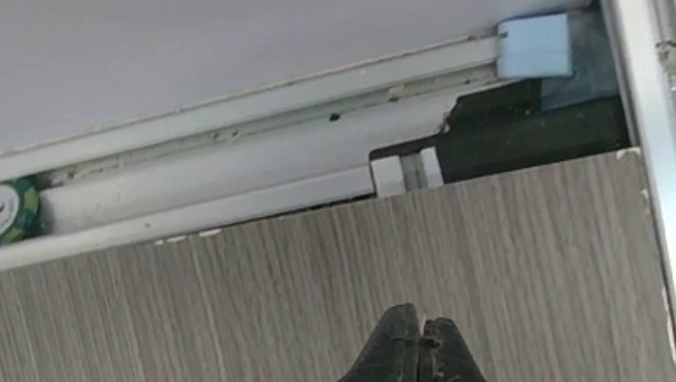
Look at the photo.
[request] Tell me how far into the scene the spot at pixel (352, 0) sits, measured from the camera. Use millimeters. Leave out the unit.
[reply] 214
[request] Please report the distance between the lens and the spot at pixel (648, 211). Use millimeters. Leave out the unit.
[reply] 232
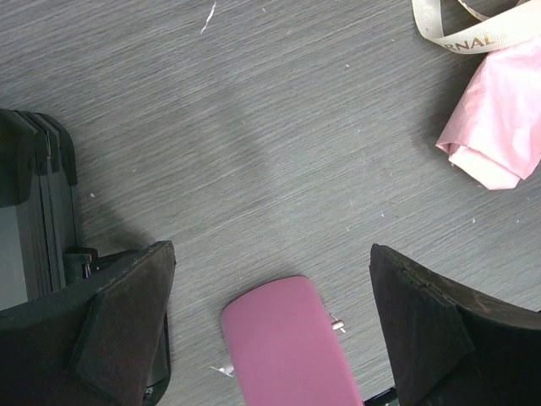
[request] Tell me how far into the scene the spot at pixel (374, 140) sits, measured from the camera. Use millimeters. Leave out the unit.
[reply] 312
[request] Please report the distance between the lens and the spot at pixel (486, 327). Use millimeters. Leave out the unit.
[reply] 66
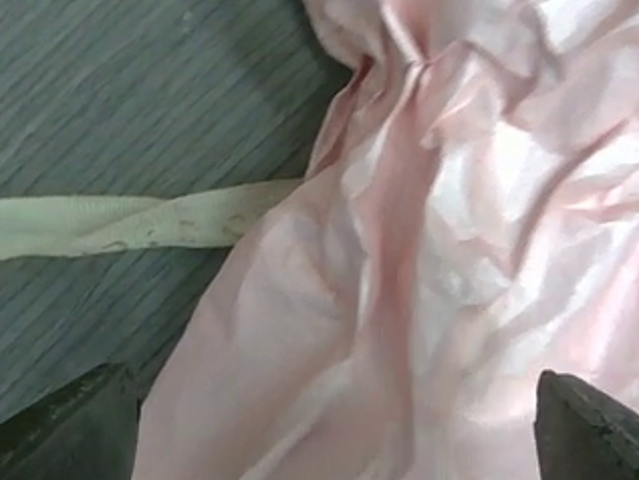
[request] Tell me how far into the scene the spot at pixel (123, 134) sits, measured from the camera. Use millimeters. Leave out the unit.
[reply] 201
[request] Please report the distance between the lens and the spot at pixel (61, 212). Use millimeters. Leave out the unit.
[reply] 199
